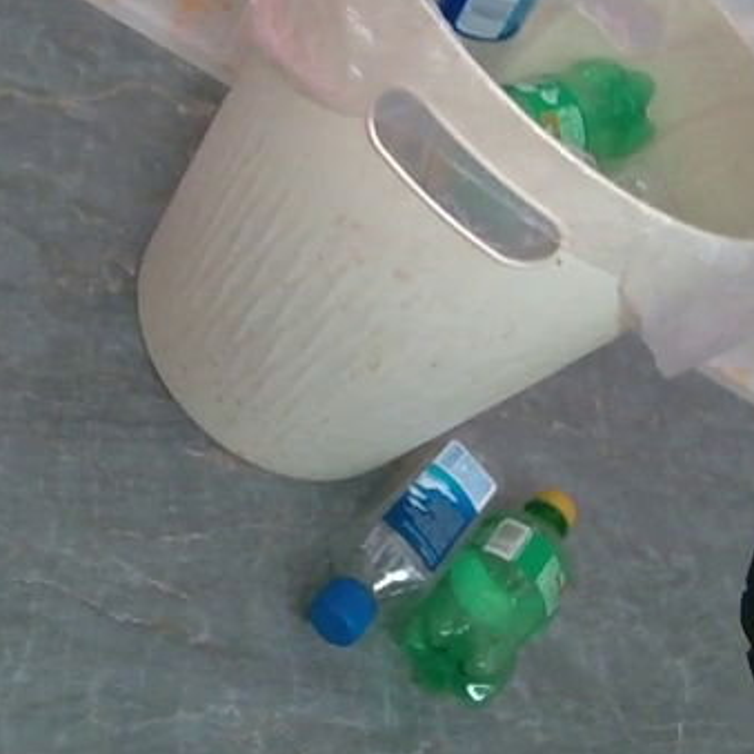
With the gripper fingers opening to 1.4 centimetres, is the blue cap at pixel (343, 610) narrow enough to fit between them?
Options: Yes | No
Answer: No
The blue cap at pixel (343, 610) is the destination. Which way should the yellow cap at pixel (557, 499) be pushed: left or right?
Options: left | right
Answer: left
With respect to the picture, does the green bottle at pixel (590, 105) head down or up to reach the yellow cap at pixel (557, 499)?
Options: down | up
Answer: down
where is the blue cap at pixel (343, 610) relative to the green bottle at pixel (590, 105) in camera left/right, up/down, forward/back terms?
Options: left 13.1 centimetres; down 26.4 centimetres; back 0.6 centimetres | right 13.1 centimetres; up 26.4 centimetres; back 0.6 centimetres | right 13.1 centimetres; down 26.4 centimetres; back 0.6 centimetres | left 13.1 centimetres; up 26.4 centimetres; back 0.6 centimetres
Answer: left 13.1 centimetres; down 26.4 centimetres; back 0.6 centimetres
